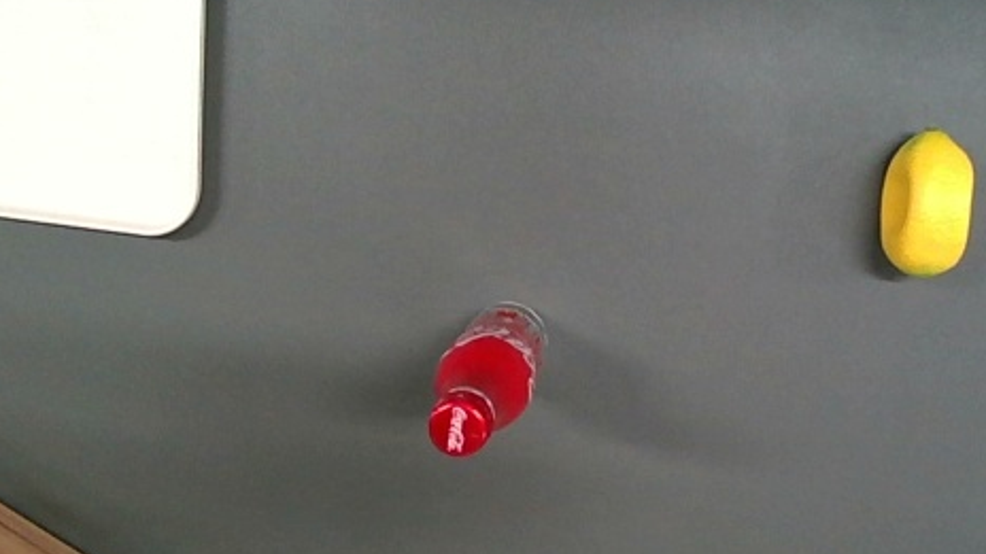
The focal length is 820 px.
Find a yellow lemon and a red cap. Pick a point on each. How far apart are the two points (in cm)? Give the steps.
Yellow lemon: at (925, 204), depth ≈ 47.0 cm
Red cap: at (460, 427), depth ≈ 36.1 cm
Difference across the image ≈ 27.9 cm
Depth difference = 47.0 − 36.1 = 10.9 cm
Total distance = √(difference across the image² + depth difference²) = √(27.9² + 10.9²) = 30.0 cm
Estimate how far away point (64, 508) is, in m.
0.592
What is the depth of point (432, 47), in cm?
51.2
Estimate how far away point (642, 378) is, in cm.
55.1
